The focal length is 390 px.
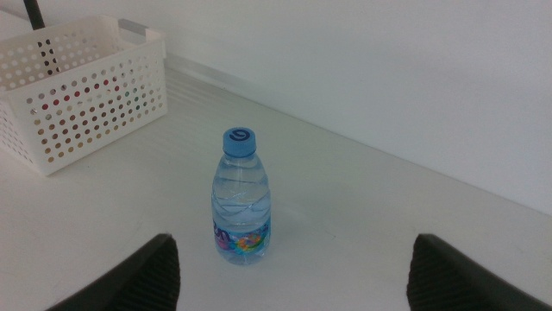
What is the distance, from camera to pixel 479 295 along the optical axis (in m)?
0.08

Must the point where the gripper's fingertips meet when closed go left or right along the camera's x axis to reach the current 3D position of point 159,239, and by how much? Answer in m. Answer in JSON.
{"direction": "left", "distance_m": 0.039}

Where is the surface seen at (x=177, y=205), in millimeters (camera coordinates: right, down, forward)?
(-134, 67, 532)

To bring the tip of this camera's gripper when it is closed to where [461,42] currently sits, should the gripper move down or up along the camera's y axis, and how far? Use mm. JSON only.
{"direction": "up", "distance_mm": 172}

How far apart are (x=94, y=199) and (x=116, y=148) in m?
0.12

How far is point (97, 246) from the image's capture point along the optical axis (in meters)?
0.47

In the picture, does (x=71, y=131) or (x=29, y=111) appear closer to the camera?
(x=29, y=111)

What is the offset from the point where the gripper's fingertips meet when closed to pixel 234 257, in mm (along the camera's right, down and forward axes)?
(-53, 81, 317)

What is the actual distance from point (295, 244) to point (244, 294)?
90 millimetres

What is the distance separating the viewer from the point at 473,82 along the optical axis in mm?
502

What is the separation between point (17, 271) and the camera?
17.36 inches

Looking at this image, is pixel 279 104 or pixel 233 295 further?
pixel 279 104

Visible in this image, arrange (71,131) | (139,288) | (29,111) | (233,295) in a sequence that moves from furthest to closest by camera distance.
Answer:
(71,131) > (29,111) > (233,295) > (139,288)

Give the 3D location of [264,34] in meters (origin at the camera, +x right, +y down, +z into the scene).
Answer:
(-0.019, -0.209, 0.672)

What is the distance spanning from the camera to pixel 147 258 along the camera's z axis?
0.10 metres

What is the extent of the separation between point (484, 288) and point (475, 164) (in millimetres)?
530

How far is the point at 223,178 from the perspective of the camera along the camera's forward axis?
1.259ft

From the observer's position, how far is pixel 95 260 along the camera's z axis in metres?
0.46

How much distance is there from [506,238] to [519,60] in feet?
0.71

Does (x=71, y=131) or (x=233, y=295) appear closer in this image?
(x=233, y=295)

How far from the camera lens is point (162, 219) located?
509 millimetres

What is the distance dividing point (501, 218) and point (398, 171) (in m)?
0.15

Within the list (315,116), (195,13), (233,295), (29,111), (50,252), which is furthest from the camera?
(195,13)

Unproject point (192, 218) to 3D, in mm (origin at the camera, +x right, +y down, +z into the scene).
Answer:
(-109, 81, 512)

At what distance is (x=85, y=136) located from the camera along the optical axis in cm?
58.6

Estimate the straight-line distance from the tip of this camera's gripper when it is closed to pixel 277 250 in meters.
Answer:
0.36

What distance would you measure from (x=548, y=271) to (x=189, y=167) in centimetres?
48.4
